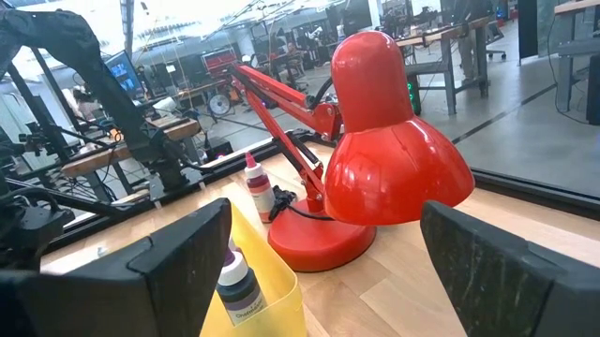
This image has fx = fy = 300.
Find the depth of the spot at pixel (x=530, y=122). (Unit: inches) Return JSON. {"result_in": 97}
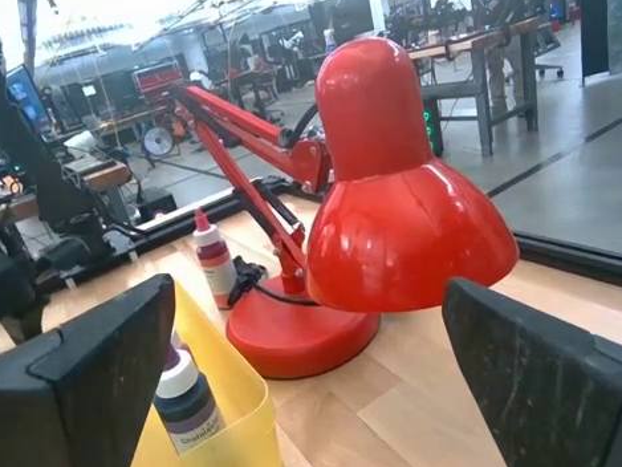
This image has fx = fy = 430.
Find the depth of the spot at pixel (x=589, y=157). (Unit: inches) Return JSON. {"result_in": 109}
